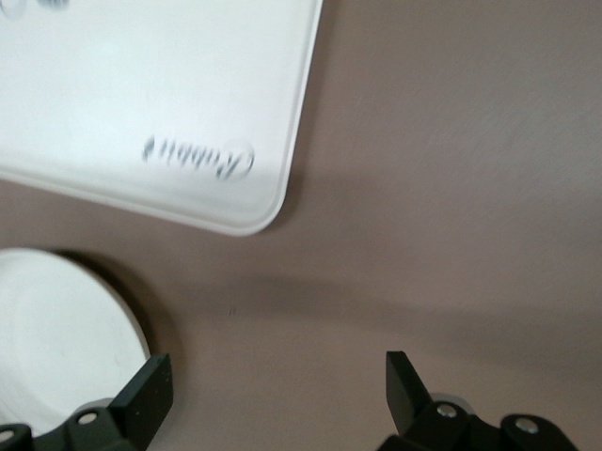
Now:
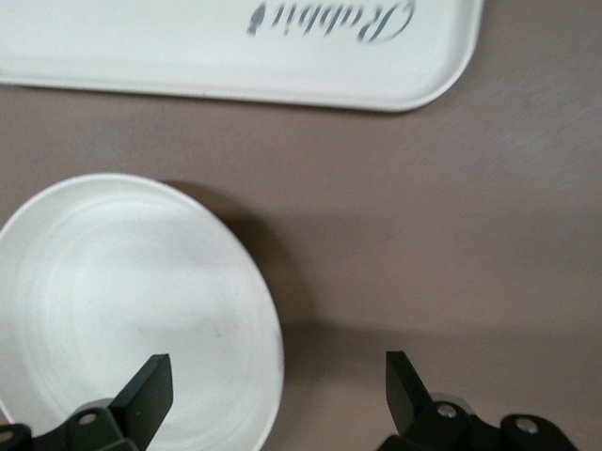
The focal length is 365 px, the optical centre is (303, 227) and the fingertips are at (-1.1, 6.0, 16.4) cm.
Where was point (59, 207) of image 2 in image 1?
out of view
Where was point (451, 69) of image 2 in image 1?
[273, 209]
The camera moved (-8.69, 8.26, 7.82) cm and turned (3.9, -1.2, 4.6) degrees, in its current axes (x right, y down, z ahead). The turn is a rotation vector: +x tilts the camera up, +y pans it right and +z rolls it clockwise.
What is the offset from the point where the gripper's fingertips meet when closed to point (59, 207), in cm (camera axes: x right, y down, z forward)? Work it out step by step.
In image 1: out of view, so can't triangulate
Estimated depth: about 21.5 cm
Right of the camera = (x - centre x) * depth / focal length = (59 - 303) * 21.5 / 365 = -14.4 cm
Down from the camera = (y - centre y) * depth / focal length = (207 - 227) * 21.5 / 365 = -1.2 cm
From the fingertips = (right, down, depth) - fingertips = (-14.4, -1.2, 21.5) - (-1.1, 6.0, 16.4) = (-13.3, -7.2, 5.1) cm
Would the fingertips close on that exact spot? no
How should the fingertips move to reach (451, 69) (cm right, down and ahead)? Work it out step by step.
In image 1: (273, 209)
Lens distortion: small
Without the rotation = (273, 209) rotated by (-3.9, 1.2, -4.6) degrees = (280, 236)
Disparity in x = 280 - 451 = -171 px
Pixels from centre = 280 - 303 = -23 px
Depth = (focal length * move right - pixels from centre * move ahead) / disparity = (365 * (-8.69) - (-23) * 7.82) / (-171) = (-3171.85 - (-179.86)) / (-171) = -2991.99 / (-171) = 17.5 cm
Right of the camera = (x - centre x) * depth / focal length = (451 - 303) * 17.5 / 365 = 7.1 cm
Down from the camera = (y - centre y) * depth / focal length = (69 - 227) * 17.5 / 365 = -7.6 cm
From the fingertips = (right, down, depth) - fingertips = (7.1, -7.6, 17.5) - (-1.1, 6.0, 16.4) = (8.2, -13.6, 1.1) cm
Would the fingertips close on that exact spot? no
